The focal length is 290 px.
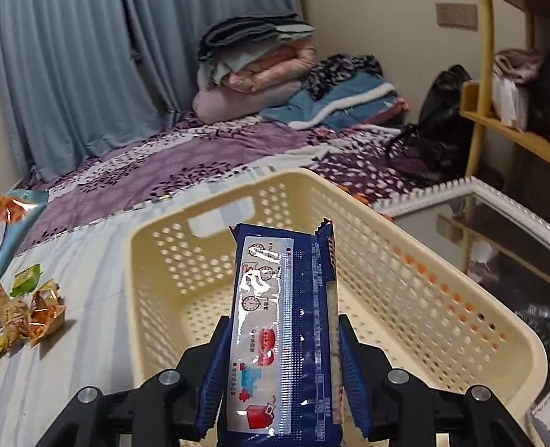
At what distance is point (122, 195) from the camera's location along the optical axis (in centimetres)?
86.0

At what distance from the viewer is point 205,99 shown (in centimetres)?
131.9

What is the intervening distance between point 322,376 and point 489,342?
11.7cm

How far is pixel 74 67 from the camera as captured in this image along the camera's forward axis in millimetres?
1103

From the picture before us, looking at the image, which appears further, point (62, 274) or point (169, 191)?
point (169, 191)

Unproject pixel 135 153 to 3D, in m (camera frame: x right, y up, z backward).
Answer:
(-0.675, 0.349, -1.241)

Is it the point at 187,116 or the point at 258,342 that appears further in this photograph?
the point at 187,116

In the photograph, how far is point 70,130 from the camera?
1252mm

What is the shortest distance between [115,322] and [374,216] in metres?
0.306

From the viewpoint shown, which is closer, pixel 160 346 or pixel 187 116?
pixel 160 346

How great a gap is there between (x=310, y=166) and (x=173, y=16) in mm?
1263

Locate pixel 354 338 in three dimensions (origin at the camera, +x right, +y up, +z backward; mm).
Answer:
(29, -42, -95)

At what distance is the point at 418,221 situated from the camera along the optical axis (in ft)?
1.295

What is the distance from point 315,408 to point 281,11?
4.849 ft

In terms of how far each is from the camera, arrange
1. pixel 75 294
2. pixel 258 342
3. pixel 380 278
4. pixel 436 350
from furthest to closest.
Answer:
1. pixel 75 294
2. pixel 380 278
3. pixel 436 350
4. pixel 258 342

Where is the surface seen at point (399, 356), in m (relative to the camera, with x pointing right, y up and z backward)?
(0.104, -0.110, -0.204)

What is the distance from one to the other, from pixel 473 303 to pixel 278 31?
1.342m

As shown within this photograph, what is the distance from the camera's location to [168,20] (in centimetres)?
120.4

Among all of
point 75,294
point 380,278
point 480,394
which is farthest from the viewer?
point 75,294

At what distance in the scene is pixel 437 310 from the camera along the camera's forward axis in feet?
0.527

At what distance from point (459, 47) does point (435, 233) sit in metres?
0.742

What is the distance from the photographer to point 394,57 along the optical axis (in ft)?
3.136

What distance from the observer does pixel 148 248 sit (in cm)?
25.8
